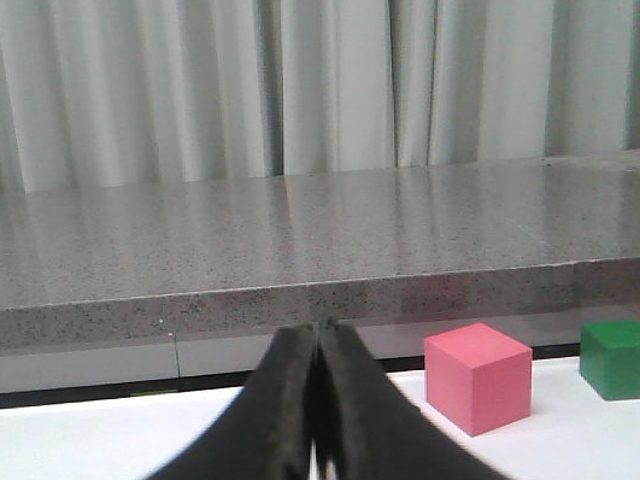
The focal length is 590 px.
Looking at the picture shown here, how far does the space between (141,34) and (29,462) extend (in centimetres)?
85.4

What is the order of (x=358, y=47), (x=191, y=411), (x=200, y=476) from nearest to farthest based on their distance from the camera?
(x=200, y=476) < (x=191, y=411) < (x=358, y=47)

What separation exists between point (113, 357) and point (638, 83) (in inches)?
43.35

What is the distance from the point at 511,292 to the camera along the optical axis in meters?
0.55

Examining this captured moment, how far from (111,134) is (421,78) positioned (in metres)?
0.59

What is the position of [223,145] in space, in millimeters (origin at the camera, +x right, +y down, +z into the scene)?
(-191, -187, 1164)

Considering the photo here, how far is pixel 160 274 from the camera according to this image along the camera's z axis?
0.59 m

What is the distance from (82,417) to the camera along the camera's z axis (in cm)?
52.2

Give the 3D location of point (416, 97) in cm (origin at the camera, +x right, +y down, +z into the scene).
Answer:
(18.4, -27.2, 112.4)

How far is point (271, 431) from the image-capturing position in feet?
0.26

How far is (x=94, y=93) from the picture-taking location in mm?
1086

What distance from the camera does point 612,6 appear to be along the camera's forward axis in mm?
1114

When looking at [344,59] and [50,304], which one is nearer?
[50,304]

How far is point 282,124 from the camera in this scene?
114.5cm

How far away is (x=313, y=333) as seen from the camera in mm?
119

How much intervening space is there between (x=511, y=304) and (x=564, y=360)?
7.6 centimetres

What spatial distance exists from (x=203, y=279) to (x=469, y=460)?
51.0 cm

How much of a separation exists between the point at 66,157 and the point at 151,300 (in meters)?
0.74

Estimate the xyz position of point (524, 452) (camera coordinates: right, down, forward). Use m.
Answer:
(0.150, 0.155, 0.440)

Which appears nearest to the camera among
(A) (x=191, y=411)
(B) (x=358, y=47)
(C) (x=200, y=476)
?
(C) (x=200, y=476)

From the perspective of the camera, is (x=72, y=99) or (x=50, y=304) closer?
(x=50, y=304)

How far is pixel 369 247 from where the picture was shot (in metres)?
0.63

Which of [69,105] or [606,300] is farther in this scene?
[69,105]
